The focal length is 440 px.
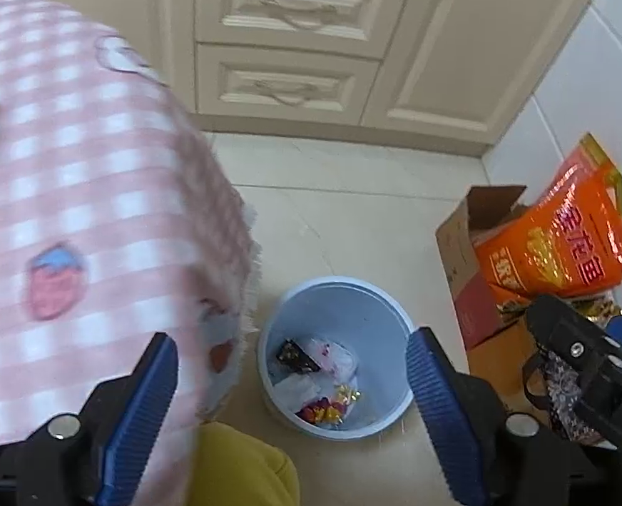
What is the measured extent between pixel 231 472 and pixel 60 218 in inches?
9.39

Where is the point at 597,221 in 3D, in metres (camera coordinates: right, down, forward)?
(0.559, -0.052, 0.724)

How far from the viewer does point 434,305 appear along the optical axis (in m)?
0.992

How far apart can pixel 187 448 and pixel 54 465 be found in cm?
8.4

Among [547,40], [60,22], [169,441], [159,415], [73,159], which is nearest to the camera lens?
[159,415]

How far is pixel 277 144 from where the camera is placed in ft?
3.645

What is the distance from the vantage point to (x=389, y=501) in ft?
2.543

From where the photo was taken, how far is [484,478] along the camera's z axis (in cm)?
6.9

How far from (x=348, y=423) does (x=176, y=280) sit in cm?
70.0

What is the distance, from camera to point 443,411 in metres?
0.092

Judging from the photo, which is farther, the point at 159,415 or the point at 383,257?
the point at 383,257

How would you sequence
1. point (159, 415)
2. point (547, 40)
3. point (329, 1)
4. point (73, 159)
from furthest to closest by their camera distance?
point (547, 40)
point (329, 1)
point (73, 159)
point (159, 415)

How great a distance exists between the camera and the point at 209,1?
0.727m

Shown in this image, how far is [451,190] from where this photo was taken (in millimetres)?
1157

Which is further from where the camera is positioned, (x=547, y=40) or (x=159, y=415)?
(x=547, y=40)

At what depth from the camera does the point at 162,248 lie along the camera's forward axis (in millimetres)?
164

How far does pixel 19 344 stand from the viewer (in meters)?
0.134

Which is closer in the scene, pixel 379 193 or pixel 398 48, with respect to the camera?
pixel 398 48

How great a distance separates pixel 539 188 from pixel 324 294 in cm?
64.1

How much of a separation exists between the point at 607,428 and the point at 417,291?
36.19 inches

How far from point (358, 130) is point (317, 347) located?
1.874 feet

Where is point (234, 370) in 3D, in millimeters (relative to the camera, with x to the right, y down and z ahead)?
(-44, 68, 247)

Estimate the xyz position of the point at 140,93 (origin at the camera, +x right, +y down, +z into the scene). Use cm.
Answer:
(-8.7, -8.1, 20.1)
